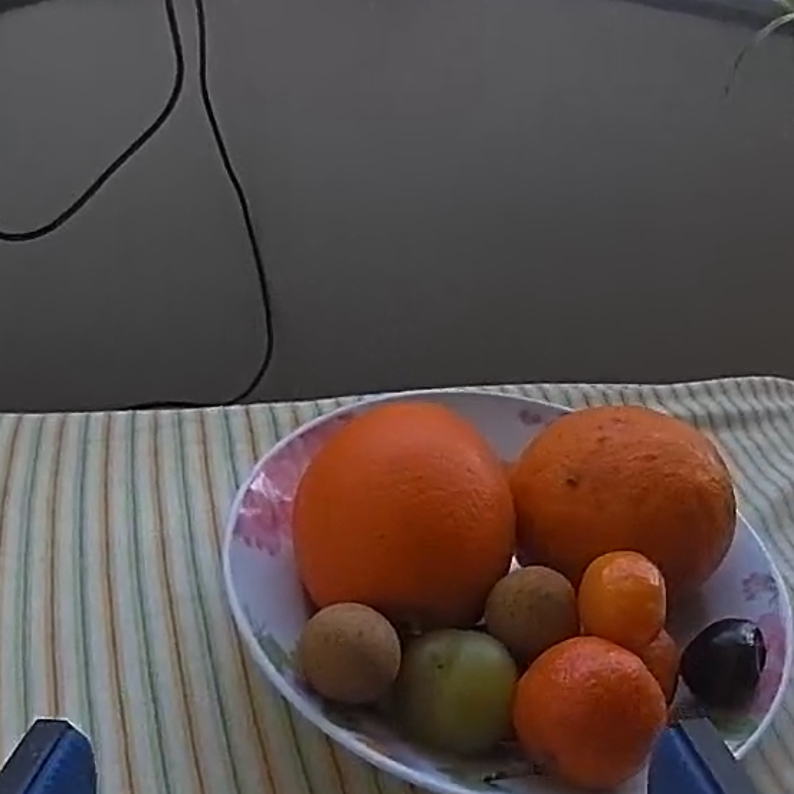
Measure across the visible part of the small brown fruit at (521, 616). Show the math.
Physical size ≈ 2.5 cm
Edges: (492, 635), (573, 584)
Size in pixels = √((573 − 492)² + (635 − 584)²) = 96 px
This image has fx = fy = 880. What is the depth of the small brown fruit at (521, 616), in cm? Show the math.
Distance = focal length × physical size / size in pixels = 880 × 2.5 / 96 = 22.9 cm
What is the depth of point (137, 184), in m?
0.496
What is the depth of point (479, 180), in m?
0.547
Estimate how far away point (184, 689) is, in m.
0.253
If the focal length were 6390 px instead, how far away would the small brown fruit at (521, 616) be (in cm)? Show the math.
Distance = focal length × physical size / size in pixels = 6390 × 2.5 / 96 = 166.4 cm
